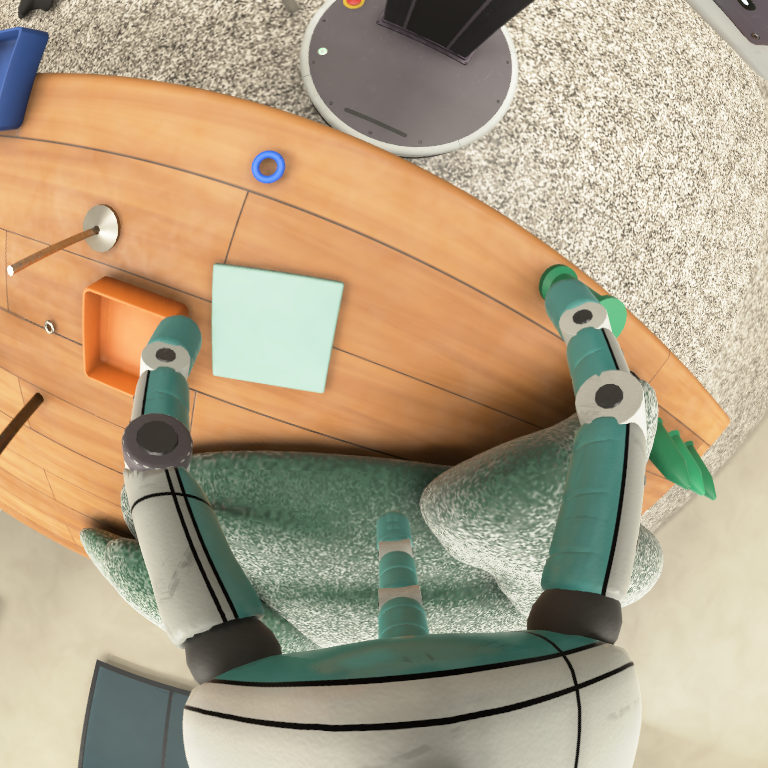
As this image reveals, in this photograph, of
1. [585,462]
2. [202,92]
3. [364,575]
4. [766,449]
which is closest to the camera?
[585,462]

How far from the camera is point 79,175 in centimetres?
22.4

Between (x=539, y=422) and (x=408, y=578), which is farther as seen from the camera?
(x=539, y=422)

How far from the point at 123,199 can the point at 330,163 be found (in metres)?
0.21

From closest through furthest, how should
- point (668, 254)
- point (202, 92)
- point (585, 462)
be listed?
point (585, 462) → point (202, 92) → point (668, 254)

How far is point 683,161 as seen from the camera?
0.83 m

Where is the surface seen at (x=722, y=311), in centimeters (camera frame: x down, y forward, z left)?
(-37.8, 122.0, -176.7)

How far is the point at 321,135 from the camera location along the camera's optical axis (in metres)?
0.25

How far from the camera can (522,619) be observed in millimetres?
499

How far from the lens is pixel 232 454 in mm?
404

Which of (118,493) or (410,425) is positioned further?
(118,493)

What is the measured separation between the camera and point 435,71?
57.4cm

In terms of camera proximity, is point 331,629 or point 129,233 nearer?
point 129,233

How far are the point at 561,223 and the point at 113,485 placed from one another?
4.625 feet

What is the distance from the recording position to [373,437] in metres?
0.44

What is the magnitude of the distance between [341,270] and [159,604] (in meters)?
0.31

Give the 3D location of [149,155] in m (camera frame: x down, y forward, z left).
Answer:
(-0.214, 0.232, 0.220)

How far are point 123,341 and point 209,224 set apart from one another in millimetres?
181

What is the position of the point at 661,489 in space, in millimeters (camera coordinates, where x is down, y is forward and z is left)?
(242, 612, -636)

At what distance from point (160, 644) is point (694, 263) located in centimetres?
447.3

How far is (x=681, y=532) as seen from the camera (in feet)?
7.39

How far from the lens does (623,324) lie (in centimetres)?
26.1

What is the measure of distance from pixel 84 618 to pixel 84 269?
3512mm
